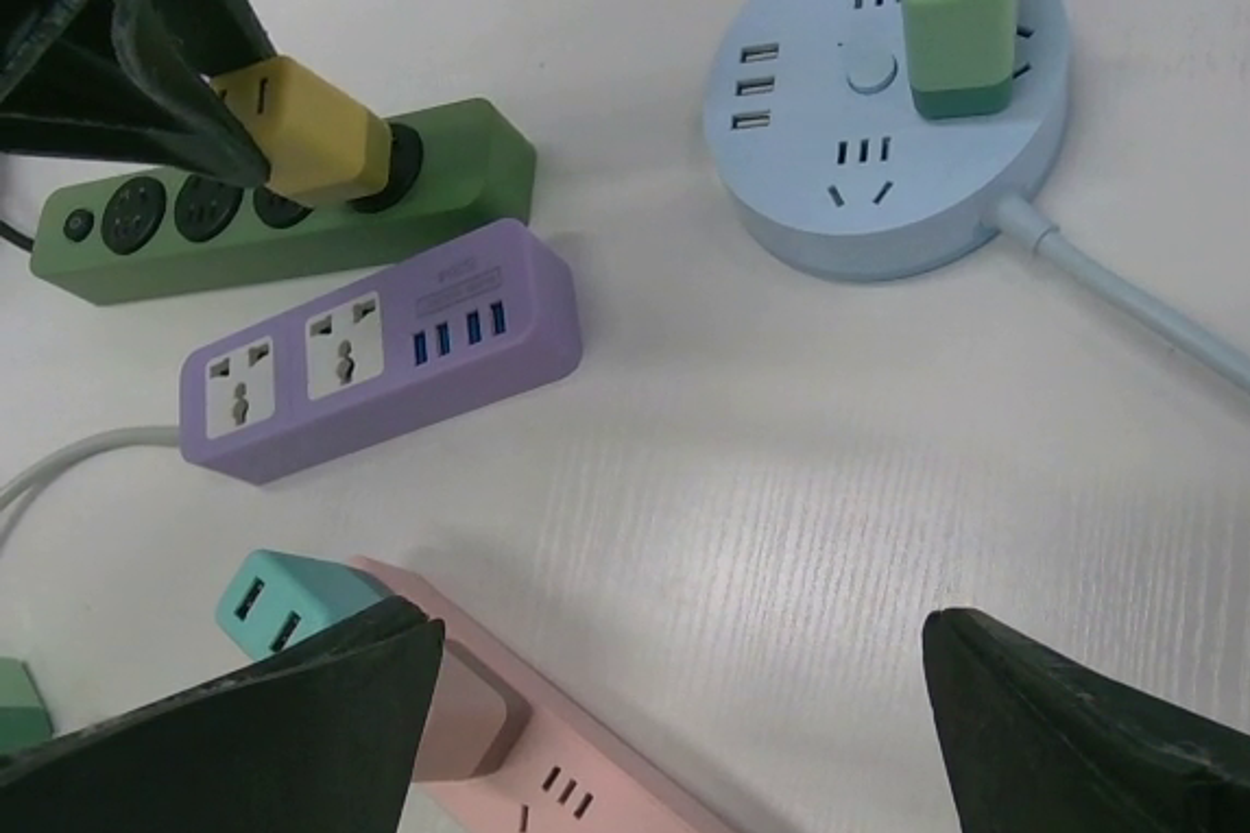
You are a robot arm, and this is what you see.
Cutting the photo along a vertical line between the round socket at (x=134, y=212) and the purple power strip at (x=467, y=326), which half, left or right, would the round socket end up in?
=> Left
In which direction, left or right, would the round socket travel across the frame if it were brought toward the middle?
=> Right
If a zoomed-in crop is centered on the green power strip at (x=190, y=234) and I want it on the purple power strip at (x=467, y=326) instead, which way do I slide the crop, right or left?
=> Right
